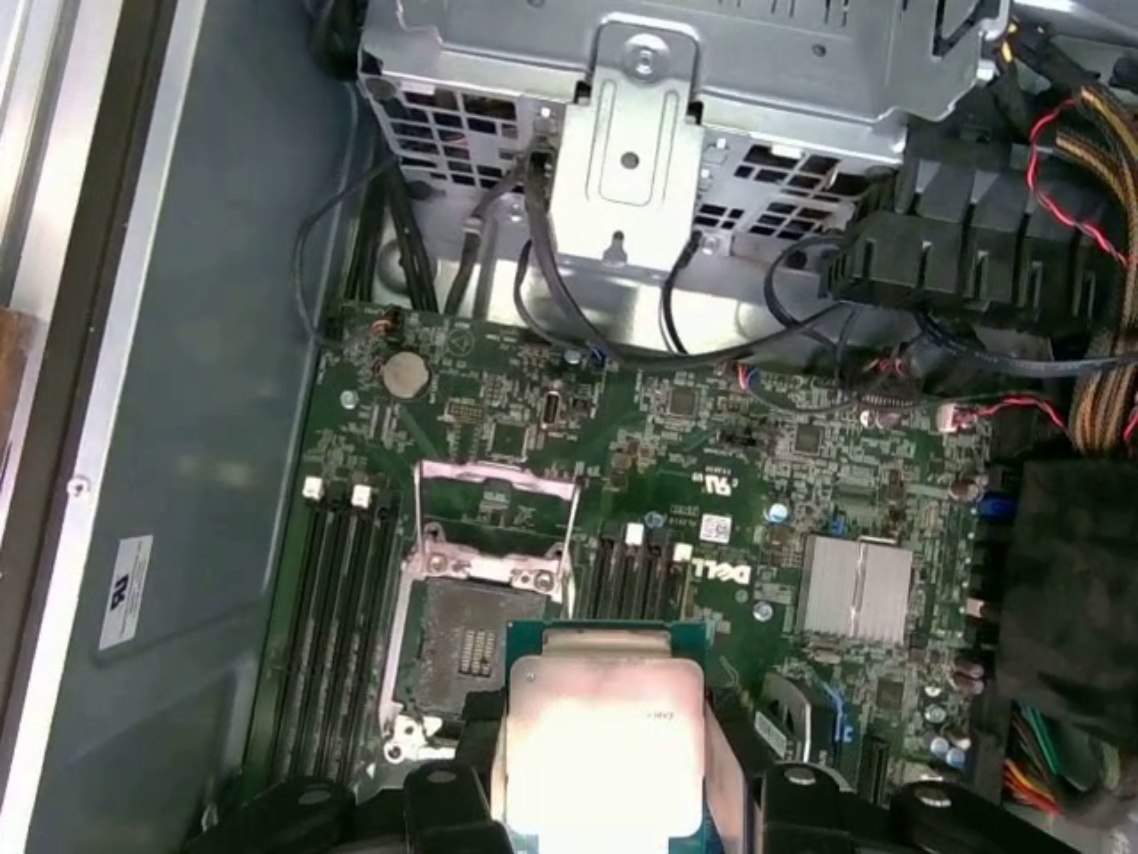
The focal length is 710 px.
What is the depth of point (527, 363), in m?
0.32
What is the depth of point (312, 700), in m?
0.30
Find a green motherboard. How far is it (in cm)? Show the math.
Position in the image: (808, 534)
Edges: (282, 545), (962, 642)
Size in pixels = √((962 − 282)² + (642 − 545)²) = 687 px
Actual size ≈ 30.3 cm
Distance = focal length × actual size ÷ size in pixels = 710 × 30.3 ÷ 687 = 31.3 cm
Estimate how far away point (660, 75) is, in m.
0.24
